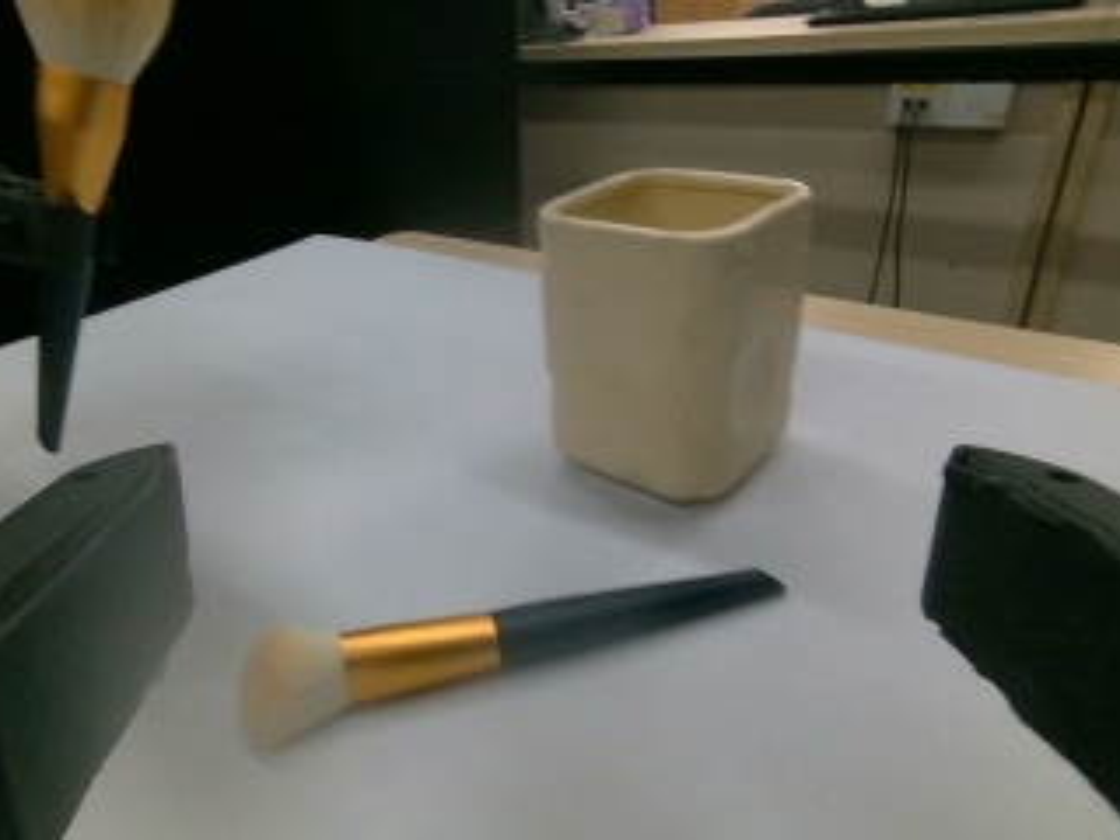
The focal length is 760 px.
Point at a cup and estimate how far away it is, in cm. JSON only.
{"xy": [673, 243], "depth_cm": 24.2}
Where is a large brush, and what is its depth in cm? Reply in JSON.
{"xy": [96, 36], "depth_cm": 23.1}
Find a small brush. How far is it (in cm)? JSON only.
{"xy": [320, 673], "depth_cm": 21.4}
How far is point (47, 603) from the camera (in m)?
0.063
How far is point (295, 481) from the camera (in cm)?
34.0
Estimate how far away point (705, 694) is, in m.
0.218
